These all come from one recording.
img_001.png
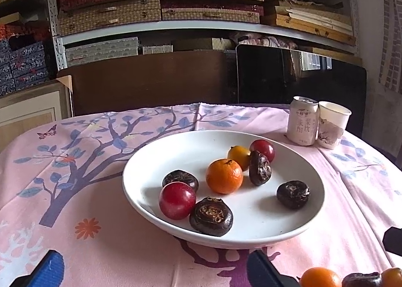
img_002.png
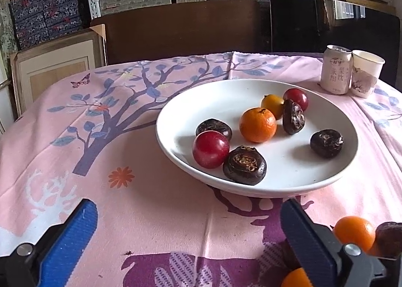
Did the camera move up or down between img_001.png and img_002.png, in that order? down
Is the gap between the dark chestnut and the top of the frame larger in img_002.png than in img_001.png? no
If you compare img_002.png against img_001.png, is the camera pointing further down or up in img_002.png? down
